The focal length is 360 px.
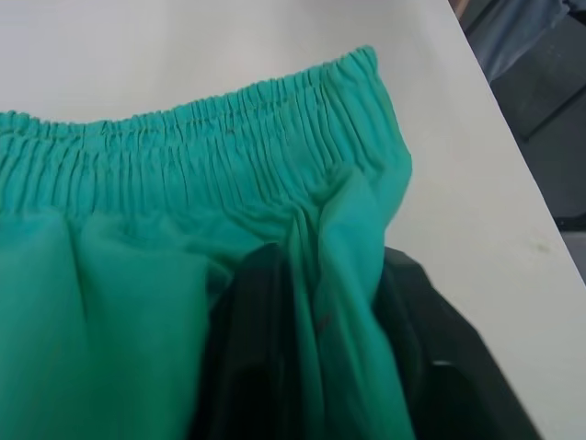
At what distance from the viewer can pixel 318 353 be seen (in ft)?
0.223

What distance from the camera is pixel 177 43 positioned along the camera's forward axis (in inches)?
5.60

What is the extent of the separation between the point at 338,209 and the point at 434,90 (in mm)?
88

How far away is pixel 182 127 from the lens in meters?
0.111

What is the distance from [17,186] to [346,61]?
3.98 inches

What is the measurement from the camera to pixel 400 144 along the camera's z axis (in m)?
0.111

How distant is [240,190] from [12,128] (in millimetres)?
69

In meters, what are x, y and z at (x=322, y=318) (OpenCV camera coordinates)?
(0.006, 0.019, 0.069)

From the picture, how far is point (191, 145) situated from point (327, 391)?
0.079m

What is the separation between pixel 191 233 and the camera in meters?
0.096

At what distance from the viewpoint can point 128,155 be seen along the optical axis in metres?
0.107

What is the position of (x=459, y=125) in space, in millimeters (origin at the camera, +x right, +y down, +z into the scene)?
(61, -35, 133)

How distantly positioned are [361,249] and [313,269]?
0.040ft

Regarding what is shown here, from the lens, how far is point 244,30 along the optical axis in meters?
0.153

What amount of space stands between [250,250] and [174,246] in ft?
0.066

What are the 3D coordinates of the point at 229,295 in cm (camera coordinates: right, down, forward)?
(-1.1, 1.4, 6.6)

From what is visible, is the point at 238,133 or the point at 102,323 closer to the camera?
the point at 102,323

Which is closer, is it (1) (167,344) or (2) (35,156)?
(1) (167,344)

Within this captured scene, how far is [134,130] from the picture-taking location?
0.365ft

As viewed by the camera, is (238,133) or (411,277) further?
(238,133)

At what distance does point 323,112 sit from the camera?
11.0cm
